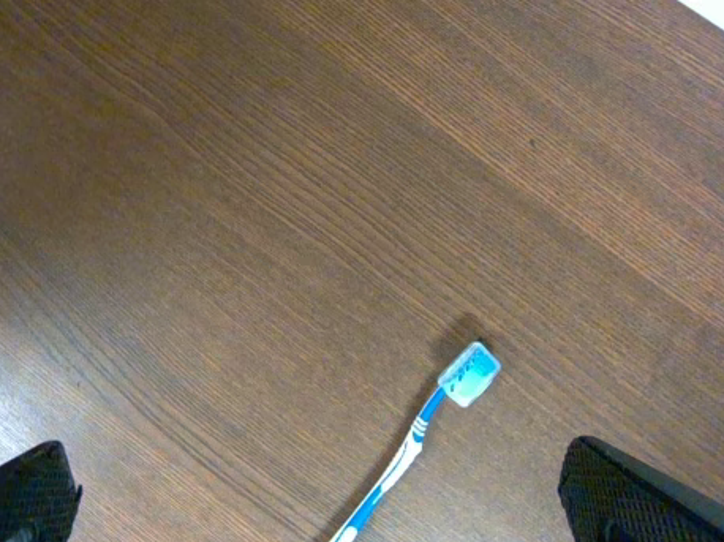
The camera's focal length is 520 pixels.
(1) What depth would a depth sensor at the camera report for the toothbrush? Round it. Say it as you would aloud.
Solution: thirty-one centimetres
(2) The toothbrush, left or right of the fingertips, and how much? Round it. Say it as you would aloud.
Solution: right nine centimetres
